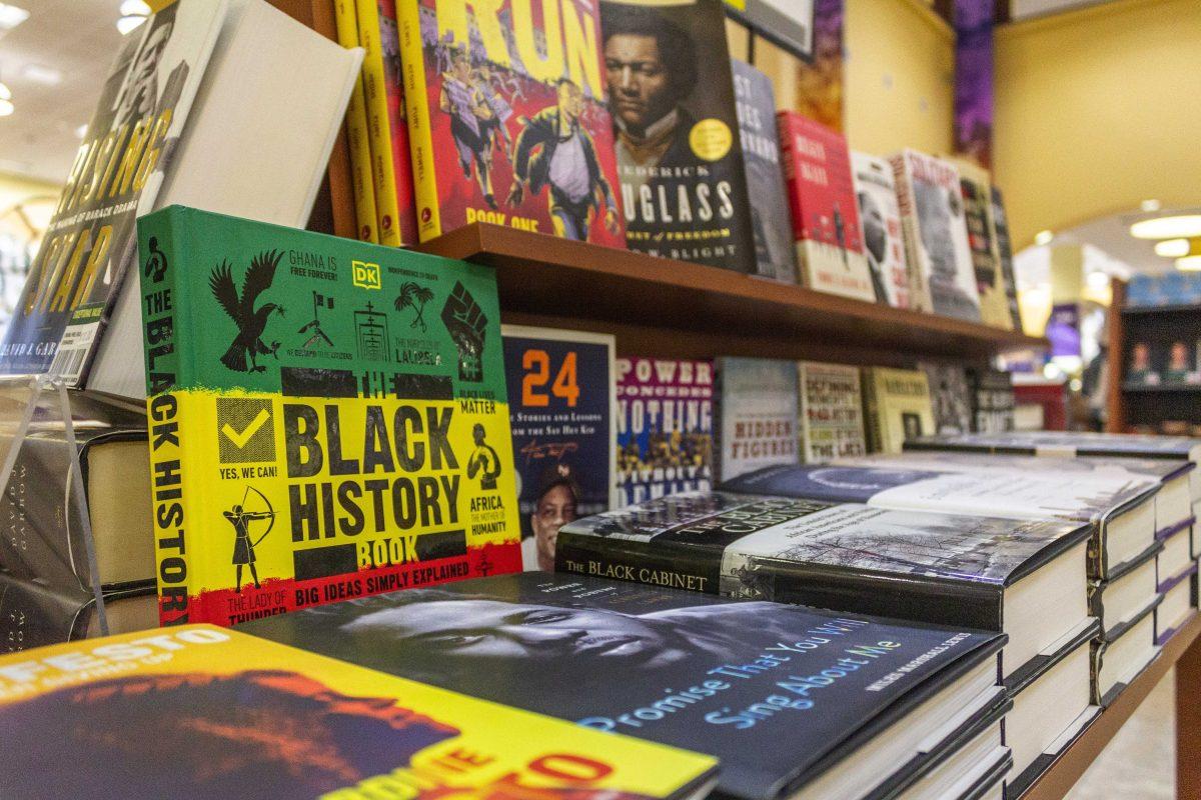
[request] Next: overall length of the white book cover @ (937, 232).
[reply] 24 cm
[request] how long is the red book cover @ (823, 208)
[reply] 21 cm
